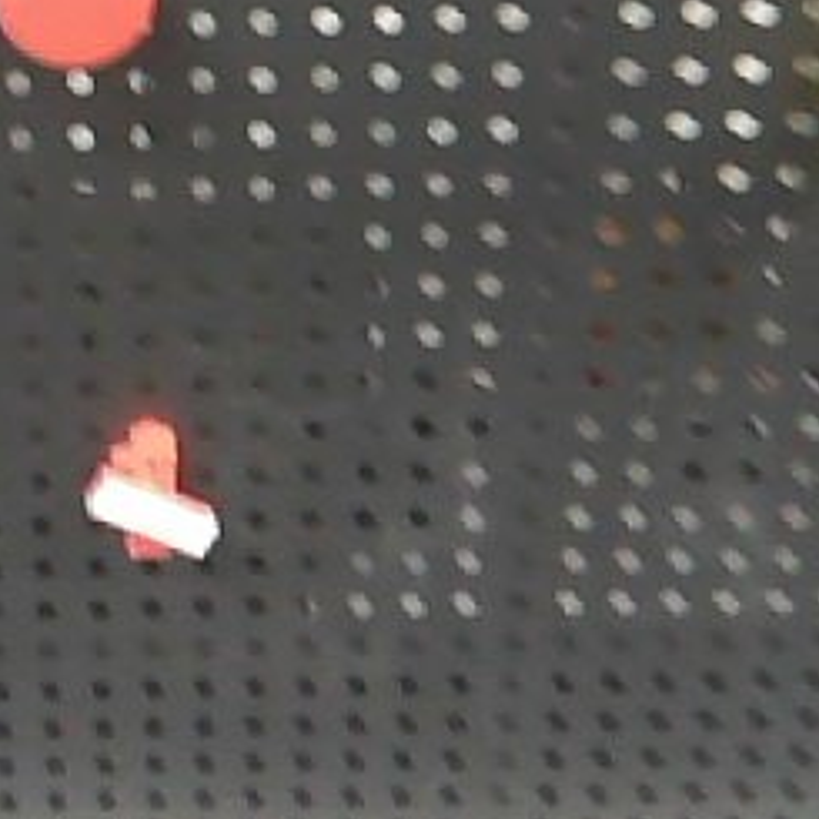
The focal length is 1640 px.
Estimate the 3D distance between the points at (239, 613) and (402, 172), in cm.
15.4
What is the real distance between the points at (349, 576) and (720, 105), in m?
0.179
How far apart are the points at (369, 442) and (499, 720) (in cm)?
11.7
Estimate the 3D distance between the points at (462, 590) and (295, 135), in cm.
16.0
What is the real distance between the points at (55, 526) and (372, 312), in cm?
11.5
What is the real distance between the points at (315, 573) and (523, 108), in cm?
16.0
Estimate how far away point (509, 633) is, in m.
0.509
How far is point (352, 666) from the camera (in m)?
0.514
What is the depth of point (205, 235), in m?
0.446
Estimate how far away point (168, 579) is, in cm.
49.7
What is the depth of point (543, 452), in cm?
47.9
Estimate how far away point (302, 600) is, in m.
0.499
